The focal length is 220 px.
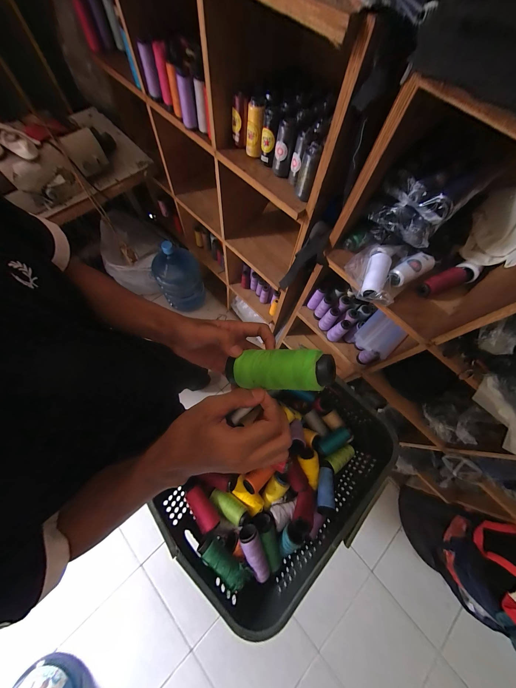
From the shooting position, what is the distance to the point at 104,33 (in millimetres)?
708

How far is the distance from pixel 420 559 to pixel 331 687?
696mm

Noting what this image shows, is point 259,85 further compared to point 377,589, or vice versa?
point 377,589

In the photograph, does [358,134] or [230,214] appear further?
[230,214]

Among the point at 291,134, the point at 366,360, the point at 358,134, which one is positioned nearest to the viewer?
the point at 358,134

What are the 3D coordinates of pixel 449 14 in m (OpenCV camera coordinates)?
(0.199, -0.343, 0.227)

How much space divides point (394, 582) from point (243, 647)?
76.8 centimetres

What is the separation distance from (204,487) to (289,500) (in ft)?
0.779

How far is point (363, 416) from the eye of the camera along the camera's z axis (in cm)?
63.2

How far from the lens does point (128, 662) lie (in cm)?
91.3

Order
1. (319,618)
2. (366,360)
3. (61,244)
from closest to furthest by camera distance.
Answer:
(61,244), (366,360), (319,618)

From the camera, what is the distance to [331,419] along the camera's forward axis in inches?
27.42

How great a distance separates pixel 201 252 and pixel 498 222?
46.72 inches

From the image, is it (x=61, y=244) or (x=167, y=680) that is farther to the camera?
(x=167, y=680)

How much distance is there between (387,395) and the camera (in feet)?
2.496

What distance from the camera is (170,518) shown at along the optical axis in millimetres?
502

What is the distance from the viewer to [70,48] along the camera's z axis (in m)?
0.734

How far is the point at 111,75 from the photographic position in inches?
28.62

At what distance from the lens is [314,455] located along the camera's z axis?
2.014 feet

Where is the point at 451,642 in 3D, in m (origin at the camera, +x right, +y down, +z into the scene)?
(0.921, 1.426, 1.042)

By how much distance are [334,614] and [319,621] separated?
7.8cm

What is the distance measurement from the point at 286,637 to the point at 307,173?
1814 millimetres

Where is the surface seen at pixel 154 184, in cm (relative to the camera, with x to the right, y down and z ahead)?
(-51.3, -78.8, 108.1)
